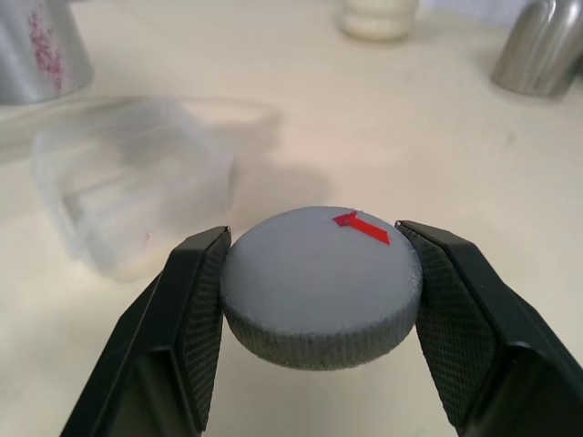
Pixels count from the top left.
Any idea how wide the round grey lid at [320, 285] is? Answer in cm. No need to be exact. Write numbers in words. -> Four centimetres.
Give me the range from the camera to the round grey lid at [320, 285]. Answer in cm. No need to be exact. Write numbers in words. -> Eight centimetres.
